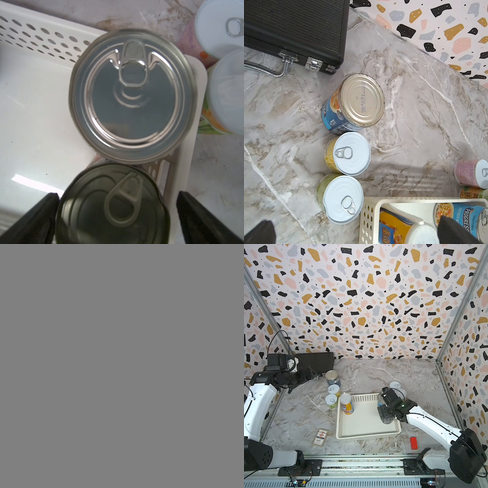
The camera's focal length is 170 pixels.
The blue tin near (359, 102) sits 20 centimeters from the gripper's fingertips.
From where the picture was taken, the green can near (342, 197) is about 29 centimeters away.
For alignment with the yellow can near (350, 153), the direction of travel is left.
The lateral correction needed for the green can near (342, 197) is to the left.
